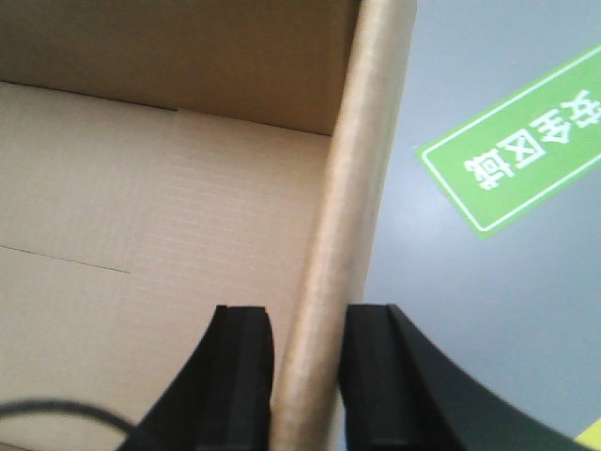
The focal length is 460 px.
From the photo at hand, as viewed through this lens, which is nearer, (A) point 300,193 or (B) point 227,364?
(B) point 227,364

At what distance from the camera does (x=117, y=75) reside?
0.991 feet

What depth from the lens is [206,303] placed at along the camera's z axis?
31.2 centimetres

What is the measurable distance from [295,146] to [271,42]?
0.12 m

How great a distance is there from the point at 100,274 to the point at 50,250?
1.69 inches

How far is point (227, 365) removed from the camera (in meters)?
0.09

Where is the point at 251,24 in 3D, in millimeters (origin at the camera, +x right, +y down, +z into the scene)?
(-22, -86, 214)

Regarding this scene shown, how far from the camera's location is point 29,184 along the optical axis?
348 millimetres

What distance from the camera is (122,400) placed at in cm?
30.3

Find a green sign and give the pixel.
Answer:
[520,141]

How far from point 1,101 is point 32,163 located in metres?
0.05

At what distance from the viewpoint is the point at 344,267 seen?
10.6 centimetres

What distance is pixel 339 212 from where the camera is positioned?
0.354 feet

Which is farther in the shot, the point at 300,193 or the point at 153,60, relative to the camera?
the point at 300,193

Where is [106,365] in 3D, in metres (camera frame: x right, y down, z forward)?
(-0.128, 0.104, 0.309)

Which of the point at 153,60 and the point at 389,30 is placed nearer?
the point at 389,30

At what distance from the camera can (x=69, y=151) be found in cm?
35.2

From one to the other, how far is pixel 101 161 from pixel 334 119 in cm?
17.7
